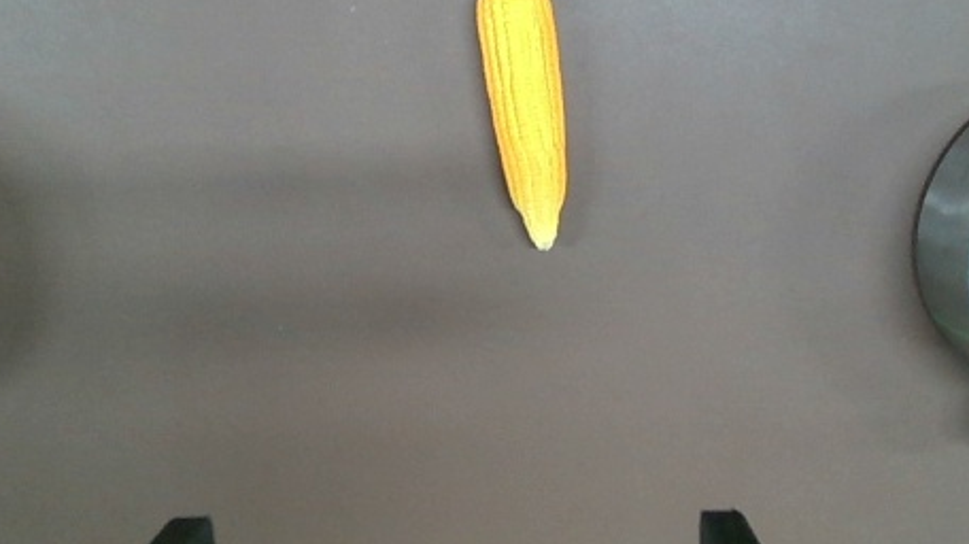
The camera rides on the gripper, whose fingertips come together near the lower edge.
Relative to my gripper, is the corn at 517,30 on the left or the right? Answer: right
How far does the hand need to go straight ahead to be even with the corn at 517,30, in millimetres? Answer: 375 mm
